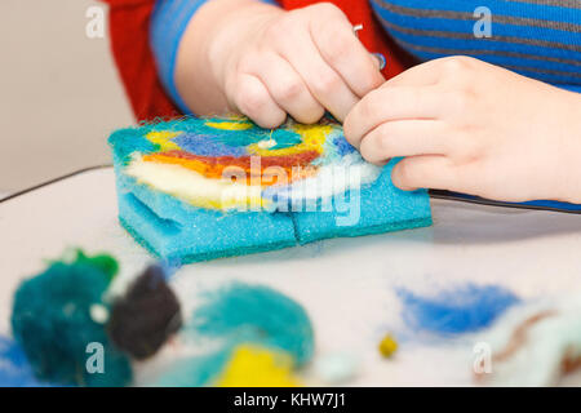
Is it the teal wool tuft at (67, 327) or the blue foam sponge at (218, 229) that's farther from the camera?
the blue foam sponge
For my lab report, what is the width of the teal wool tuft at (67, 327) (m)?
0.049 m
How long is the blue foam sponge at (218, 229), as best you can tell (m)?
0.161 m
